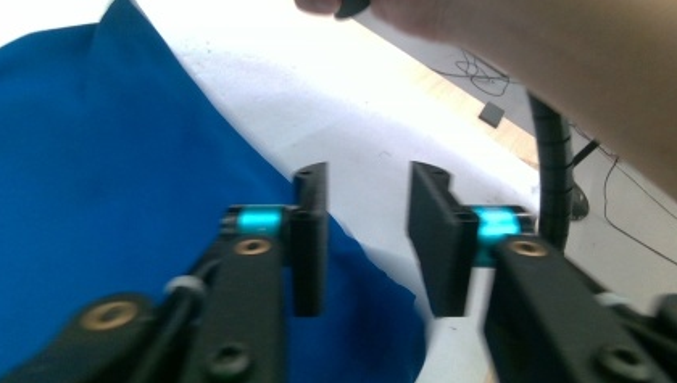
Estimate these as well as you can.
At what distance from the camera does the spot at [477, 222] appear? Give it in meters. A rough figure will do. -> 0.08 m
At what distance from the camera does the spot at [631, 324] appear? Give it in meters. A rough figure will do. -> 0.06 m
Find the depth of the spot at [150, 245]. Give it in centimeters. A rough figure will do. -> 13 cm
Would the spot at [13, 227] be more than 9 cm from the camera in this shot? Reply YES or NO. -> YES
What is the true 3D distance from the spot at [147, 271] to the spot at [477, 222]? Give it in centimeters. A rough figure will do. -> 11 cm
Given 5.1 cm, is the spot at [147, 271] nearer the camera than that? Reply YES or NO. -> NO
